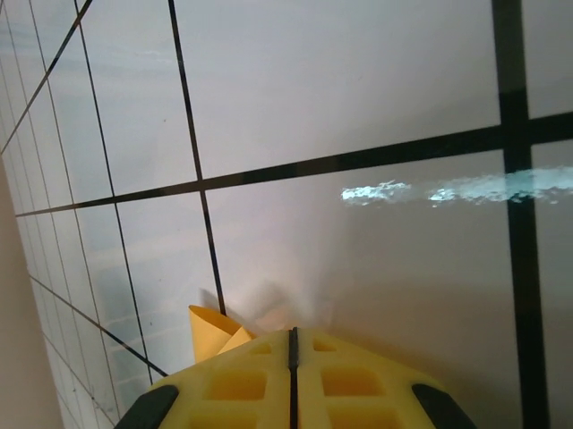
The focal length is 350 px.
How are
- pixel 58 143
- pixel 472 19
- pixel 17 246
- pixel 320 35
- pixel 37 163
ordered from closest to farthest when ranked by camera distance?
pixel 472 19 → pixel 320 35 → pixel 58 143 → pixel 37 163 → pixel 17 246

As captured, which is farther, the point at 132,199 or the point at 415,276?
the point at 132,199

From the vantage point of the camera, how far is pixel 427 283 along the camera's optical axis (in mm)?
72

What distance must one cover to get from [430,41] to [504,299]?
1.89 inches

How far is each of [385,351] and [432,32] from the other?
0.068m

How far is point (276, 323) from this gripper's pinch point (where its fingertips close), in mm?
20

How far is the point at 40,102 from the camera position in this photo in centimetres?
29.7

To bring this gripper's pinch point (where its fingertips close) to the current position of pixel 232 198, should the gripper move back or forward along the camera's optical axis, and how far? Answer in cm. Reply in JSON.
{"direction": "forward", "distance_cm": 2.4}

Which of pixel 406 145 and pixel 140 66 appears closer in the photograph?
pixel 406 145

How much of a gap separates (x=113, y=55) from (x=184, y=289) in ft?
0.379

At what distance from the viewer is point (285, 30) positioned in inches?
3.44

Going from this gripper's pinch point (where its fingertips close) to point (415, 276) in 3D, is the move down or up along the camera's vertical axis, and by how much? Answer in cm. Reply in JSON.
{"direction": "up", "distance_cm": 2.2}

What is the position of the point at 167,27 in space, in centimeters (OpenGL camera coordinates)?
(-4.3, 6.9, -12.7)

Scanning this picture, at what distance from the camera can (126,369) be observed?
0.251 metres

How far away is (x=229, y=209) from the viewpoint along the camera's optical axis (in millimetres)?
119

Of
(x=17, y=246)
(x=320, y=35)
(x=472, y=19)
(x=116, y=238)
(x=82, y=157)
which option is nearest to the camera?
(x=472, y=19)

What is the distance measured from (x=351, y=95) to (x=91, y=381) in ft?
1.323

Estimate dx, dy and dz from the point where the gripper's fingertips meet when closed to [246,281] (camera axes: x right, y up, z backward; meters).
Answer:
(-0.015, 0.013, -0.027)

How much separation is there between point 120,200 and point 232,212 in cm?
10.8

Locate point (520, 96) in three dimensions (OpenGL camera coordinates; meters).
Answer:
(0.037, 0.019, -0.055)

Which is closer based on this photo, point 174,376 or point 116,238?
point 174,376

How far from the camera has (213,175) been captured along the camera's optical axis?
0.402 ft

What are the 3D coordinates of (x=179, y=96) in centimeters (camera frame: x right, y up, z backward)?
(-3.9, 4.5, -12.9)

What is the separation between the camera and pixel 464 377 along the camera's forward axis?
0.230ft

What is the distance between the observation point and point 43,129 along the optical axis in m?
0.307

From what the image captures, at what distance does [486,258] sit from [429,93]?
32mm

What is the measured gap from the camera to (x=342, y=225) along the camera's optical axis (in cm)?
8.5
